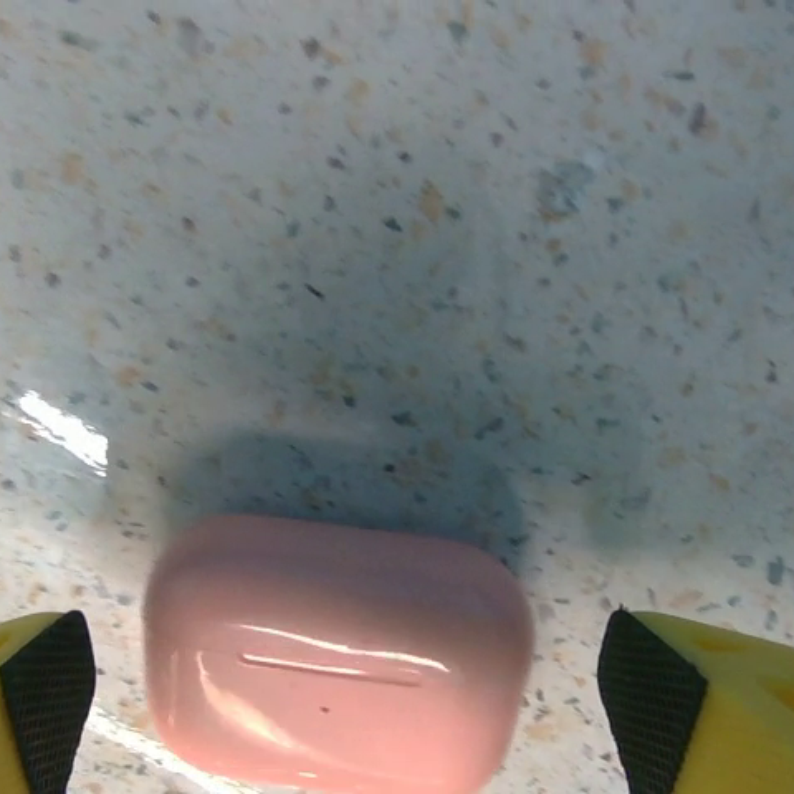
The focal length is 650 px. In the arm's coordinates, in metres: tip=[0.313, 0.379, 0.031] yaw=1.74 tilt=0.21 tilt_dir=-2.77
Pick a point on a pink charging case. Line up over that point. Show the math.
Pink charging case: at (336, 654)
Spot straight below the gripper: (344, 643)
Offset right in the picture ≈ 0.000 m
Offset up in the picture ≈ -0.002 m
Picture right, in the arm's axes = (cos(yaw), sin(yaw)) = (cos(1.74), sin(1.74)) = (-0.168, 0.986)
Picture up, in the arm's axes = (-sin(yaw), cos(yaw)) = (-0.986, -0.168)
Move = offset right * picture right + offset up * picture up = 0.000 * (-0.168, 0.986) + (-0.002) * (-0.986, -0.168) = (0.002, 0.000) m
New position = tip + move = (0.313, 0.379) + (0.002, 0.000) = (0.315, 0.379) m
Length of the move = sqrt(0.002^2 + 0.000^2) = 0.002 m
Lined up before moving (within 0.02 m)? 0.002 < 0.02, so yes
